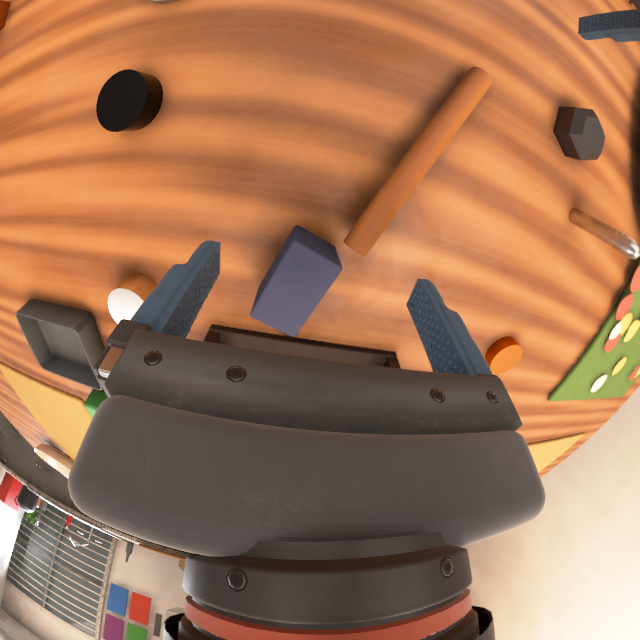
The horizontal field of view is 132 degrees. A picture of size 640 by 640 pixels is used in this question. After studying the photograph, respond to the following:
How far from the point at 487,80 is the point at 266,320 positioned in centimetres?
22.4

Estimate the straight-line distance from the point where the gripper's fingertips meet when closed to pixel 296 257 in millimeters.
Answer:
19

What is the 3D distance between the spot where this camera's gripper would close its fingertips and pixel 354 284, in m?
0.076

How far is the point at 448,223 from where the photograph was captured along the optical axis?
0.619 ft

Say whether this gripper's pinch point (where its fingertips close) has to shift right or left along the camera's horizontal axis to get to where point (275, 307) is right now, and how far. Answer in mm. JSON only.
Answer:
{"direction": "left", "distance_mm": 28}

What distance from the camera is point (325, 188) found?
176mm

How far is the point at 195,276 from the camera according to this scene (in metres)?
0.108

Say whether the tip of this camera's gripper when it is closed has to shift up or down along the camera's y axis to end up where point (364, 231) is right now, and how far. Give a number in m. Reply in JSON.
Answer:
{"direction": "up", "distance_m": 0.030}

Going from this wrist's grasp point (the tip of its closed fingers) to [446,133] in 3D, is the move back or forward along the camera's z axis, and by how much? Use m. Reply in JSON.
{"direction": "back", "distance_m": 0.019}

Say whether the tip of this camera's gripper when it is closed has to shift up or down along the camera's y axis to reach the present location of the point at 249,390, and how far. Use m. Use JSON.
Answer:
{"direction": "down", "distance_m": 0.041}

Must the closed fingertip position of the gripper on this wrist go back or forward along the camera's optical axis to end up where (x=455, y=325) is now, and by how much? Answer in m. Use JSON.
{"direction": "back", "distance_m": 0.032}

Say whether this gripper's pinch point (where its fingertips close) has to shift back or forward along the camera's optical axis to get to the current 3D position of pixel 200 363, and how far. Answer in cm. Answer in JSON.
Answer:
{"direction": "back", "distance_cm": 9.2}

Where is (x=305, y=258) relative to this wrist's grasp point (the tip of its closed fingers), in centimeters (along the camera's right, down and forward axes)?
(-0.8, -1.0, 0.9)

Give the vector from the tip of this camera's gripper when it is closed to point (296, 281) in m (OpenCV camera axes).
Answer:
(-0.014, 0.002, 0.016)

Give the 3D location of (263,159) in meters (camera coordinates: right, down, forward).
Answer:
(-0.038, -0.108, 0.163)

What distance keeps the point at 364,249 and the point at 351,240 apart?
0.033ft

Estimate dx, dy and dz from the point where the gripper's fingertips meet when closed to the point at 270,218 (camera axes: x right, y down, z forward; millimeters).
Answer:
(-36, -47, 38)

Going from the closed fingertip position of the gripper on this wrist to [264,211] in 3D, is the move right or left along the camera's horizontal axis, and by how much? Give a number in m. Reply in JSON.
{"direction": "left", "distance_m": 0.040}

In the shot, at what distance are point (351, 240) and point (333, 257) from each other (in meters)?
0.016

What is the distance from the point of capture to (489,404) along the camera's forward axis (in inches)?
2.62
